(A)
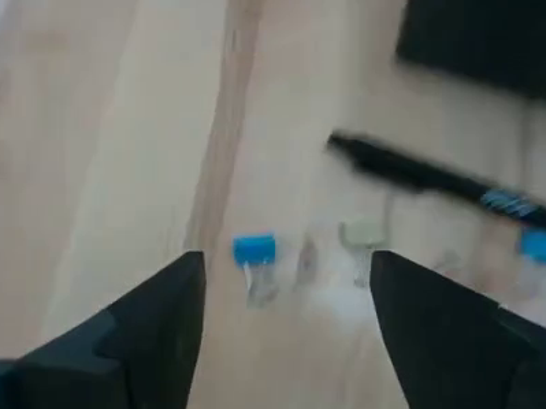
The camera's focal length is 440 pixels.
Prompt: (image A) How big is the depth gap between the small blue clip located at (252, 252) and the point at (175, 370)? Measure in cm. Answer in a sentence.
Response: The small blue clip located at (252, 252) sits 8.8 centimetres further back.

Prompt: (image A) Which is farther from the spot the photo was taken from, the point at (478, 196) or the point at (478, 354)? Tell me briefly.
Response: The point at (478, 196), it's more distant.

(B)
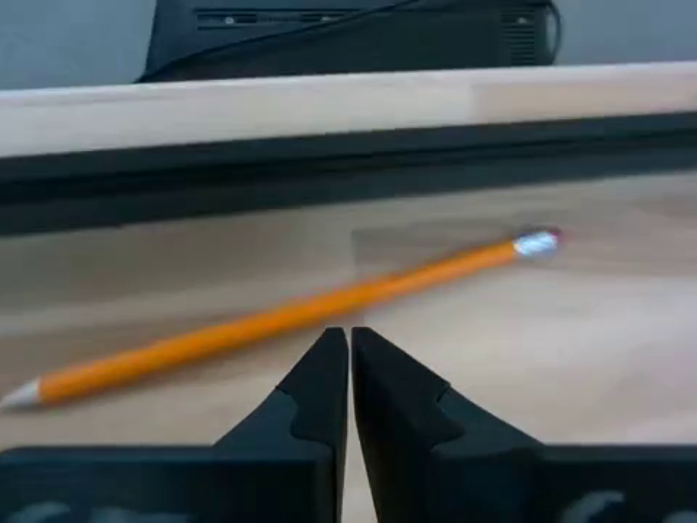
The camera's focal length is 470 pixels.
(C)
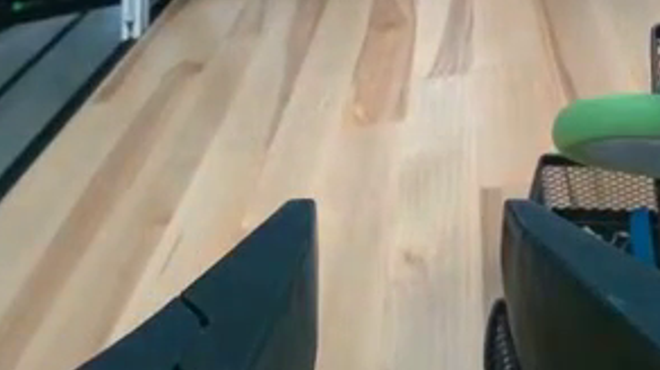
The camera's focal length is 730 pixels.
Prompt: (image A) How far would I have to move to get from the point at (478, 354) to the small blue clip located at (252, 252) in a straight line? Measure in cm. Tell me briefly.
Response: About 10.7 centimetres.

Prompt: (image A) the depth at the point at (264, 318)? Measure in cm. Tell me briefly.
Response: 16.7 centimetres from the camera.

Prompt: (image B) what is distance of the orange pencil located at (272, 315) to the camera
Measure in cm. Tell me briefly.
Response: Its depth is about 15.6 centimetres.

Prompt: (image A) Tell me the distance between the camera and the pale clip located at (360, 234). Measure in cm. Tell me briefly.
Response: It's roughly 17.4 centimetres from the lens.

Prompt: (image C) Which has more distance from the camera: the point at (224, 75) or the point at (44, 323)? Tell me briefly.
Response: The point at (224, 75) is the more distant one.

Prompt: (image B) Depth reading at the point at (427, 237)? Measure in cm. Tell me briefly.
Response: Roughly 17.2 centimetres from the viewpoint.

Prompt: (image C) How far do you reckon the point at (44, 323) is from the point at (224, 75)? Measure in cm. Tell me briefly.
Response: approx 25.1 centimetres

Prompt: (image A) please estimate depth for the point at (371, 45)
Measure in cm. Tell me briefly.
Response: 19.5 centimetres.

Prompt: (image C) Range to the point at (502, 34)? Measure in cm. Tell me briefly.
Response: Maybe 50.1 centimetres.

